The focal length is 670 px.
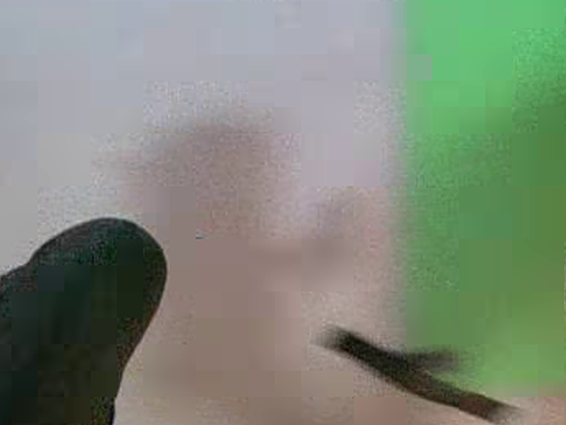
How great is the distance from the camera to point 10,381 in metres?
0.065

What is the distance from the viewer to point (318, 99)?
0.286 m

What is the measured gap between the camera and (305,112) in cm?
28.9

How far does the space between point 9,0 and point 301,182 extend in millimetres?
141

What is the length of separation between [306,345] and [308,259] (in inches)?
2.19

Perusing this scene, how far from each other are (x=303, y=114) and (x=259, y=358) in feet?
0.475

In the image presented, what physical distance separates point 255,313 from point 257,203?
0.219 ft

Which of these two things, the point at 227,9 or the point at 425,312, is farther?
the point at 425,312

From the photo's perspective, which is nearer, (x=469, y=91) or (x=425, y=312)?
(x=469, y=91)

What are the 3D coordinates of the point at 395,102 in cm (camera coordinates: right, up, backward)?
(4.8, 4.7, -28.5)

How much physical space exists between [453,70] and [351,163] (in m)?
0.060

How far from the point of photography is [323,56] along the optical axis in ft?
0.906

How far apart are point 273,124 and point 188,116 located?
3.7cm

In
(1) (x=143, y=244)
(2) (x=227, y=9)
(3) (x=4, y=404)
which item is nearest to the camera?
(3) (x=4, y=404)

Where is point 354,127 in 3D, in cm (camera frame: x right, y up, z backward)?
(3.1, 3.7, -29.2)

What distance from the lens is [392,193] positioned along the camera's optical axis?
1.013 feet

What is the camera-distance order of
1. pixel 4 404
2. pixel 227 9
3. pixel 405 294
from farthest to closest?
pixel 405 294, pixel 227 9, pixel 4 404

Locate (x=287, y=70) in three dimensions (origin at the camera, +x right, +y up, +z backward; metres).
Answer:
(0.002, 0.059, -0.280)

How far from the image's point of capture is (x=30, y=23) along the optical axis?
272 mm

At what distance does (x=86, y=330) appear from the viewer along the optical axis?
0.249ft

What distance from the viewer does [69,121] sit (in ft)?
0.966

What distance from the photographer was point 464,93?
11.07 inches
